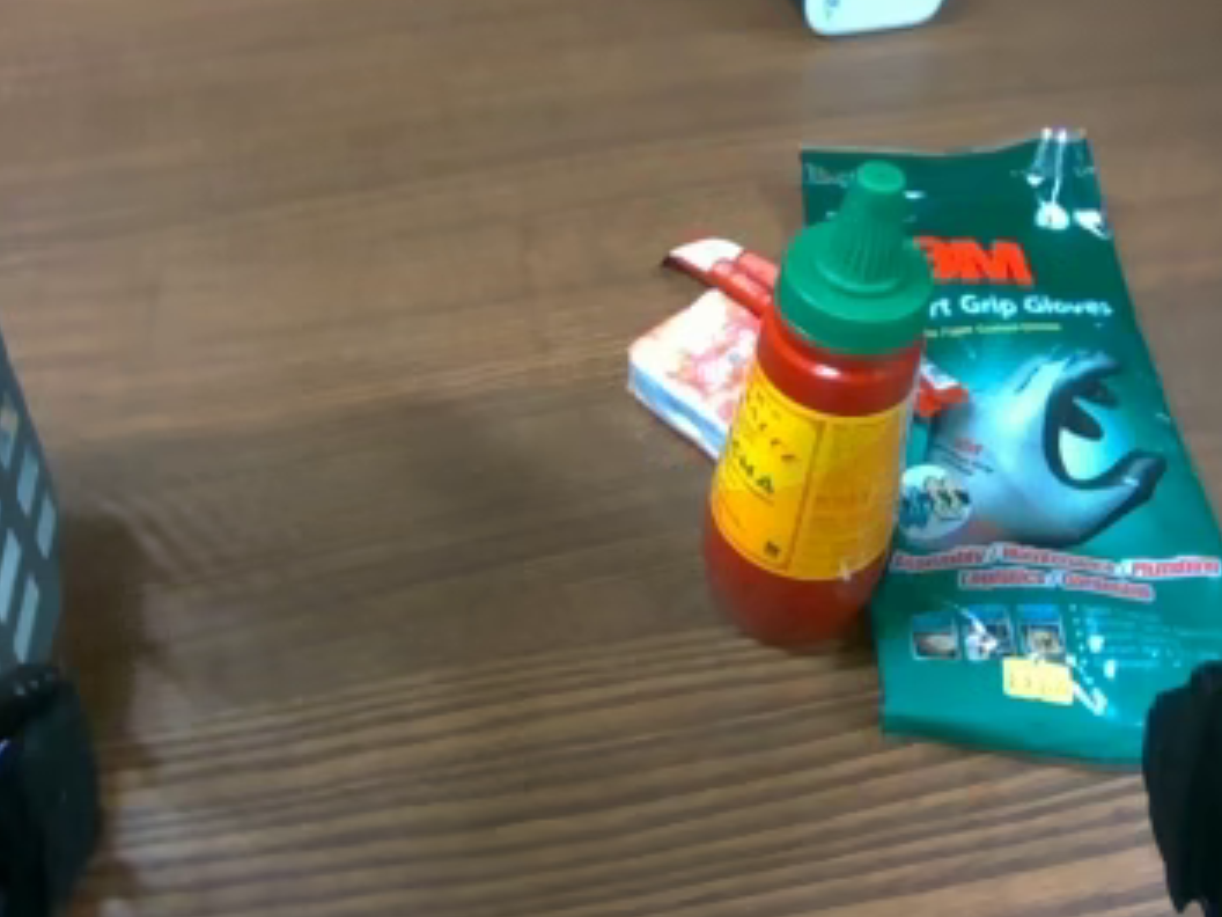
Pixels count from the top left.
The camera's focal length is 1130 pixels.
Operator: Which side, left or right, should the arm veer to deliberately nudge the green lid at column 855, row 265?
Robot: right
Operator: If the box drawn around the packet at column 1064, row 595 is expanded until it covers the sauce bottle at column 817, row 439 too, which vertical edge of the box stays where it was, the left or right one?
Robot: right
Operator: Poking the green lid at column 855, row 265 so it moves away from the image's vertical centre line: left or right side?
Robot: left
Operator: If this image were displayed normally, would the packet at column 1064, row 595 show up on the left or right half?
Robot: right
